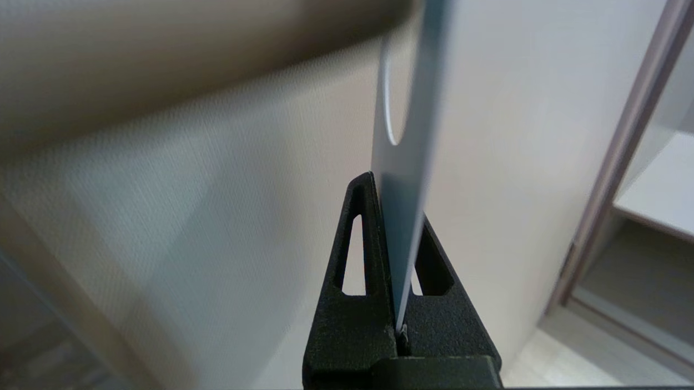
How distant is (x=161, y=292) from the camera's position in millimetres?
156

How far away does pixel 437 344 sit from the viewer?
2.87 inches

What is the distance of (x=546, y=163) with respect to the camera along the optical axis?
0.477 meters

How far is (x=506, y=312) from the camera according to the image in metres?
0.654

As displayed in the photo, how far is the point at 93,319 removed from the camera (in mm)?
139

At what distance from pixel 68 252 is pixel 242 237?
0.070 metres

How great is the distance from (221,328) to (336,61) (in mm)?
149

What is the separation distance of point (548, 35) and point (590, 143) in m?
0.361

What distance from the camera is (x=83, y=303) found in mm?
135

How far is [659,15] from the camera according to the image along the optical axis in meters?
0.592

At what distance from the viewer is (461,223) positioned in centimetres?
36.1

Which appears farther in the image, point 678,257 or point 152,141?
point 678,257

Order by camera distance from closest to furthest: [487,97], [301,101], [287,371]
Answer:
[301,101] → [287,371] → [487,97]

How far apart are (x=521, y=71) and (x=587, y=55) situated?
0.574ft

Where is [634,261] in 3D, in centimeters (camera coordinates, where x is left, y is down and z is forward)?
(-86.8, 20.2, 108.3)

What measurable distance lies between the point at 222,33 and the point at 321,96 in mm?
57

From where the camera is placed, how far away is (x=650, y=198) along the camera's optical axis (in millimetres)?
843

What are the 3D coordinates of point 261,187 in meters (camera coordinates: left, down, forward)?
(0.041, -0.003, 0.174)

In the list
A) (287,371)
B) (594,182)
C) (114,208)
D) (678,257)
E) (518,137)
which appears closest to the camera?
(114,208)

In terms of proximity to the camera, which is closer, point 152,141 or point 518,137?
point 152,141

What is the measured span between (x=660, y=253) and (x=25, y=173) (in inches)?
57.52

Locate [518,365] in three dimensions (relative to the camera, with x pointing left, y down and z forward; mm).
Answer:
(-458, 458, 955)
